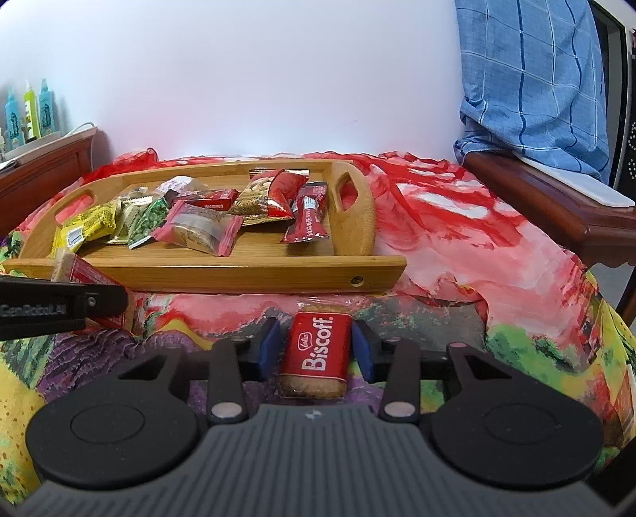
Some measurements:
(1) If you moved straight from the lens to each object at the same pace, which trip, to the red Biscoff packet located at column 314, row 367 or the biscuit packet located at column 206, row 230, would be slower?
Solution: The biscuit packet.
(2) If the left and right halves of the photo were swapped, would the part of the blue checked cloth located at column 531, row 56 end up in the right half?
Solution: No.
